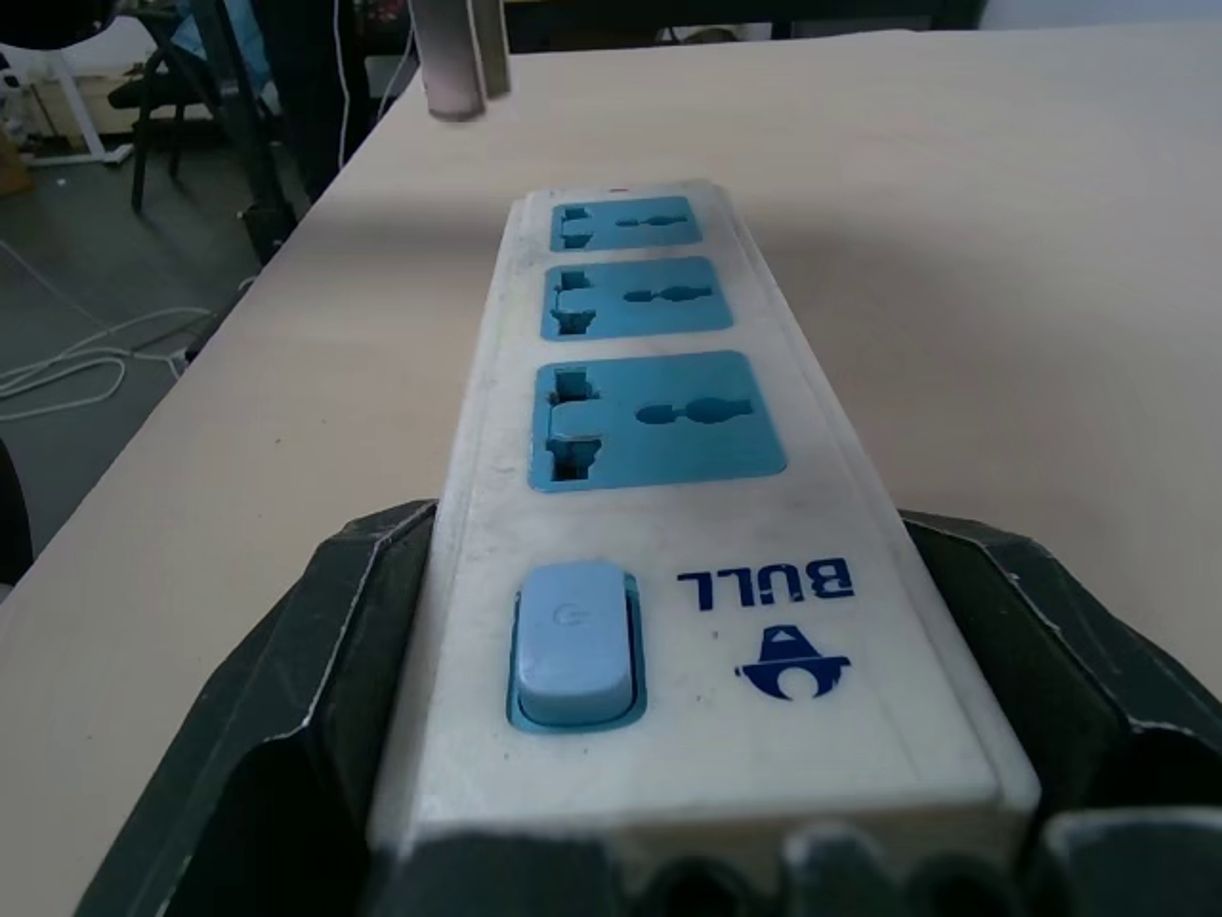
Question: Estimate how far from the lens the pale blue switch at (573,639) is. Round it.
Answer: The camera is 7 cm from the pale blue switch at (573,639).

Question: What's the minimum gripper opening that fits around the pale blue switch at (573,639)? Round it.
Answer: 1 cm wide.

